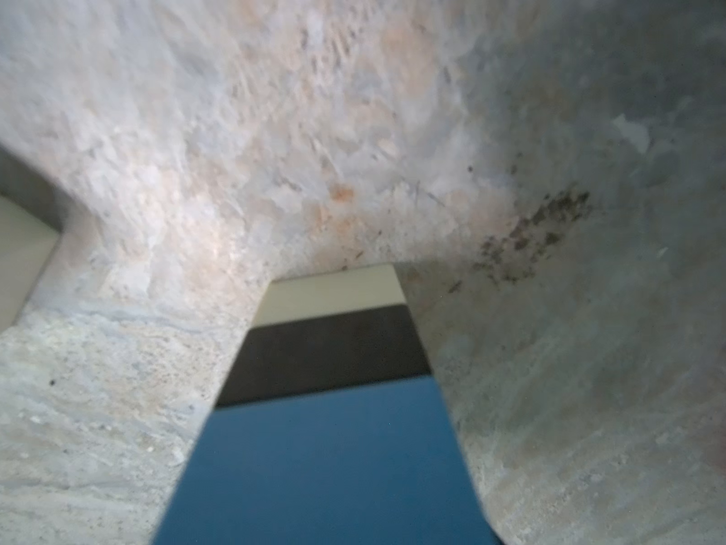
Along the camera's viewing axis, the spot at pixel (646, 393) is 10.1 centimetres out.
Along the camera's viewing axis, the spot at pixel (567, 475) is 11.4 centimetres out.
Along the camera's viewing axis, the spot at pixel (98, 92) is 5.9 centimetres out.
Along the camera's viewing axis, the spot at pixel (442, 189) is 7.2 centimetres out.
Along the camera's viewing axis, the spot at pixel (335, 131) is 6.6 centimetres out.
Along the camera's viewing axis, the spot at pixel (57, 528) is 10.5 centimetres out.
